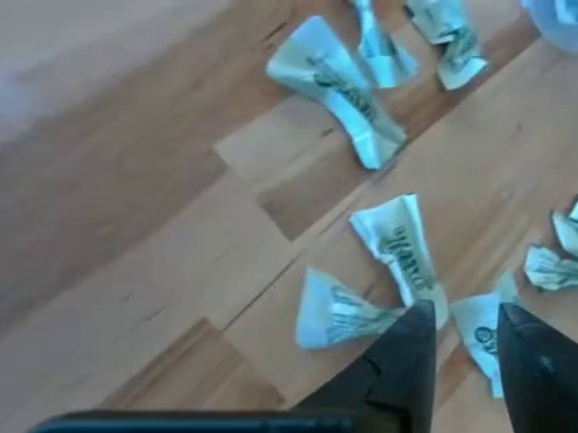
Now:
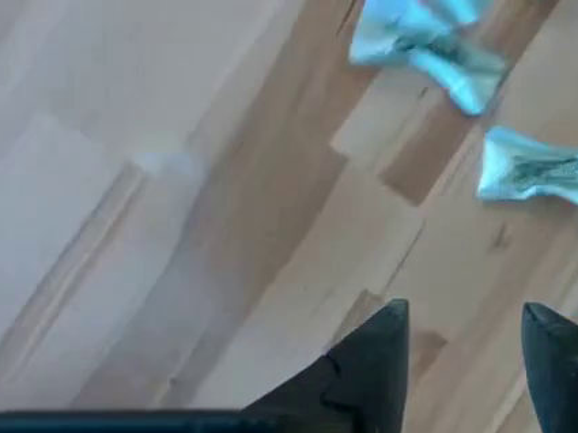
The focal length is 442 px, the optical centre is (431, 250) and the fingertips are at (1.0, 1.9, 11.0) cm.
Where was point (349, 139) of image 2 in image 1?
[234, 151]
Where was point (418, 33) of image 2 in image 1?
[338, 76]
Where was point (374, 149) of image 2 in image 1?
[261, 168]
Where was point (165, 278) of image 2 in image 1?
out of view
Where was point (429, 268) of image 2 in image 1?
[285, 312]
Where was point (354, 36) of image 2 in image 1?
[274, 54]
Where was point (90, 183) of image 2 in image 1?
out of view
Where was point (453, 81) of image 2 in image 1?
[359, 131]
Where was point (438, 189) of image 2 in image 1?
[317, 230]
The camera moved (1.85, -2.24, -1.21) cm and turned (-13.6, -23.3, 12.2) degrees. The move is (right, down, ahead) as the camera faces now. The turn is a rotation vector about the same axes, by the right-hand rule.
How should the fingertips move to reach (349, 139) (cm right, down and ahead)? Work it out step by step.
Same point in image 1: (234, 151)
Lens distortion: small
Without the rotation = (234, 151) rotated by (13.6, 23.3, -12.2) degrees = (392, 74)
Disparity in y = 74 − 139 = -65 px
Pixels from centre = 74 − 250 = -176 px
Depth = (focal length × move down − pixels from centre × move ahead) ÷ disparity = (442 × (-2.24) − (-176) × (-1.21)) ÷ (-65) = (-990.08 − 212.96) ÷ (-65) = -1203.04 ÷ (-65) = 18.5 cm
Right of the camera = (x − centre x) × depth ÷ focal length = (349 − 431) × 18.5 ÷ 442 = -3.4 cm
Down from the camera = (y − centre y) × depth ÷ focal length = (139 − 250) × 18.5 ÷ 442 = -4.6 cm
Offset = (right, down, depth) − fingertips = (-3.4, -4.6, 18.5) − (1.0, 1.9, 11.0) = (-4.4, -6.5, 7.5) cm
Would closing now pinch that exact spot? no
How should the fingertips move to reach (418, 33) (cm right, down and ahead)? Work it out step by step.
Same point in image 1: (338, 76)
Lens distortion: small
Without the rotation = (338, 76) rotated by (13.6, 23.3, -12.2) degrees = (468, -48)
Disparity in y = -48 − 33 = -81 px
Pixels from centre = -48 − 250 = -298 px
Depth = (focal length × move down − pixels from centre × move ahead) ÷ disparity = (442 × (-2.24) − (-298) × (-1.21)) ÷ (-81) = (-990.08 − 360.58) ÷ (-81) = -1350.66 ÷ (-81) = 16.7 cm
Right of the camera = (x − centre x) × depth ÷ focal length = (418 − 431) × 16.7 ÷ 442 = -0.5 cm
Down from the camera = (y − centre y) × depth ÷ focal length = (33 − 250) × 16.7 ÷ 442 = -8.2 cm
Offset = (right, down, depth) − fingertips = (-0.5, -8.2, 16.7) − (1.0, 1.9, 11.0) = (-1.5, -10.1, 5.7) cm
Would closing now pinch that exact spot? no
